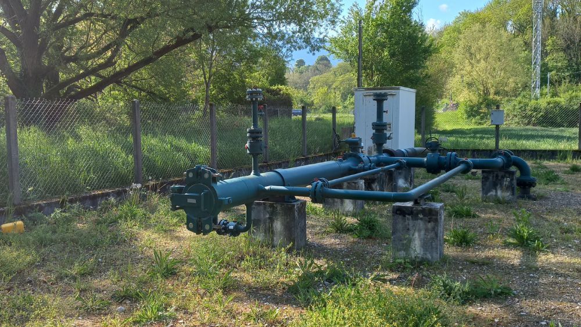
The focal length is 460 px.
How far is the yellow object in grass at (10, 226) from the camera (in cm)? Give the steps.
Edges: (0, 226), (24, 226)
True size ≈ 27.9 cm
Size in pixels = 24 - 0 = 24 px
Distance from the camera = focal length · true size / size in pixels = 460 · 27.9 / 24 = 534.8 cm
